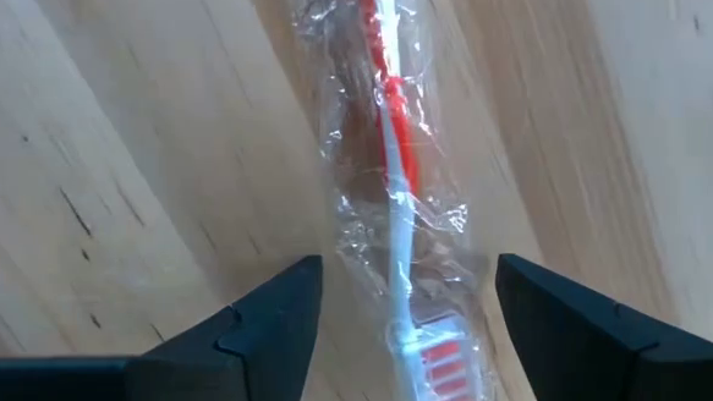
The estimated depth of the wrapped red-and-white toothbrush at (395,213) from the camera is 9.8 centimetres.
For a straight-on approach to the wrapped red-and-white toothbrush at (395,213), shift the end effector 0.6 centimetres left and 1.8 centimetres up.
